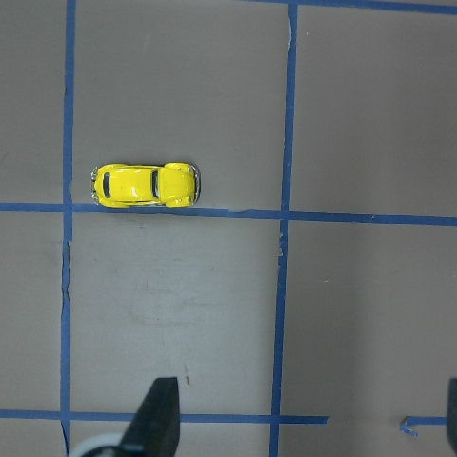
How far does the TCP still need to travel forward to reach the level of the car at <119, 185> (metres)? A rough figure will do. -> Approx. 0.30 metres
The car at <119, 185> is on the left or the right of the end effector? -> Left
